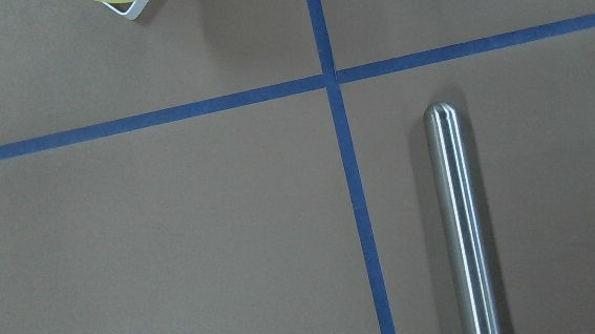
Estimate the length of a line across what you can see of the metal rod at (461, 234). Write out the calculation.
True span ≈ 2.2 cm
Endpoints: (447, 237), (479, 231)
Span in the image = √((479 - 447)² + (237 - 231)²) = 33 px
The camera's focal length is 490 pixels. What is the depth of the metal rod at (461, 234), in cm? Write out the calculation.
Depth = focal length · true span / span in the image = 490 · 2.2 / 33 = 32.7 cm
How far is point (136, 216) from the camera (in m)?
0.34
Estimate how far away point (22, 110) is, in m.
0.35
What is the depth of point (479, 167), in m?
0.35
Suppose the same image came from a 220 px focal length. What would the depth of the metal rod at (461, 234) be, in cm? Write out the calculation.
Depth = focal length · true span / span in the image = 220 · 2.2 / 33 = 14.7 cm
